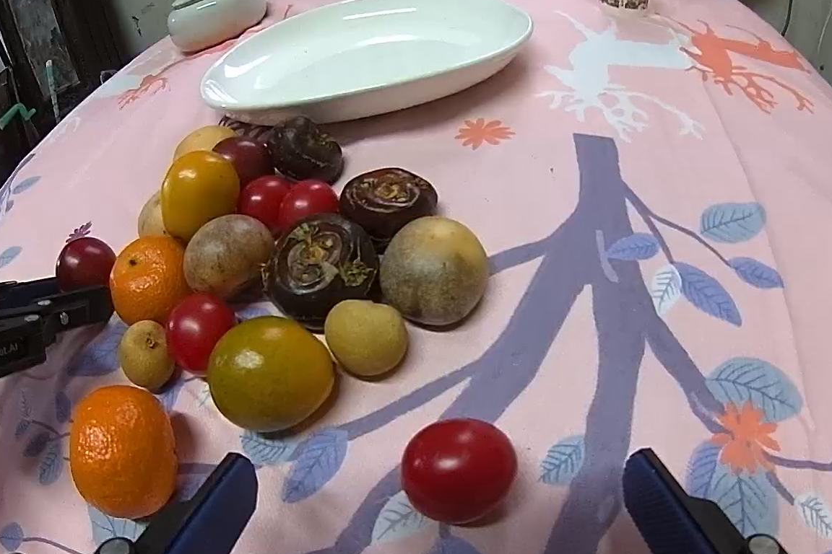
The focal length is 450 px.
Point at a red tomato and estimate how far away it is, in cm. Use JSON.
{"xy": [458, 470], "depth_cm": 11.1}
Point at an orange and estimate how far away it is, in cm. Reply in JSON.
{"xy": [122, 449], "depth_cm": 10.9}
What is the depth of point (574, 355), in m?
0.153
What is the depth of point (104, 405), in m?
0.114
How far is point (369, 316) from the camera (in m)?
0.146
